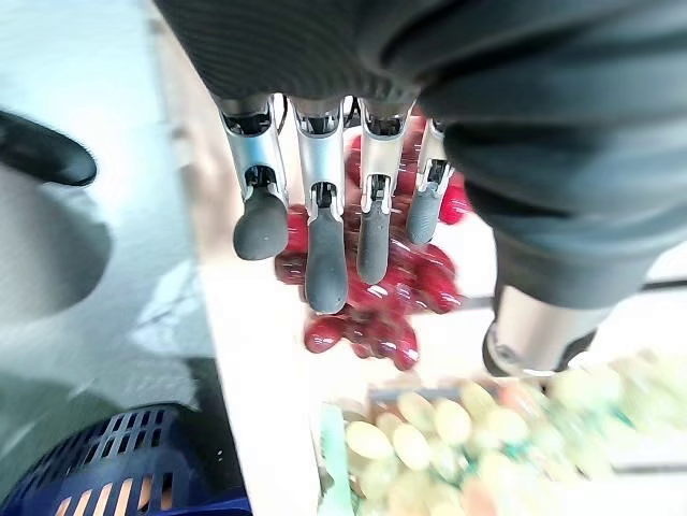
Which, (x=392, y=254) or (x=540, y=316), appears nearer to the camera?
(x=540, y=316)

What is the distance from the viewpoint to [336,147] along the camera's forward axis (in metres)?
0.12

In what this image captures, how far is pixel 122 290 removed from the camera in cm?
55.4

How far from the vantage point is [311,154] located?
11.9 cm

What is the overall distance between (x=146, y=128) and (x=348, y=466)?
0.58 meters

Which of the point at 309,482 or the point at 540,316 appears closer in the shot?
the point at 540,316

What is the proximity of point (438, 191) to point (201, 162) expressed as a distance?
106 millimetres

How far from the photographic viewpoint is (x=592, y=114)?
39 mm

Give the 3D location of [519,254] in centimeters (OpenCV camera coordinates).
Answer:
(3.1, -0.5, 6.2)

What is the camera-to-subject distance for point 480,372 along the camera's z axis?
25.5 centimetres

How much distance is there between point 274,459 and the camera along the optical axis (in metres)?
0.18

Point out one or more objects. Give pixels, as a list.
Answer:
- red berries [370, 296]

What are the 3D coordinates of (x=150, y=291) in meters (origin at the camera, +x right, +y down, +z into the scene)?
(-0.339, 0.021, 0.572)

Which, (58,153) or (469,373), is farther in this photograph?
(58,153)

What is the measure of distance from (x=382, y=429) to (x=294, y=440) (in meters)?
0.07

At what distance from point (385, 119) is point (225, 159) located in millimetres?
87

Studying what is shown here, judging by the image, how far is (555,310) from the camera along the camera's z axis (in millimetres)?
65

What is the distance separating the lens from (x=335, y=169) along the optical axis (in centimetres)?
12.6
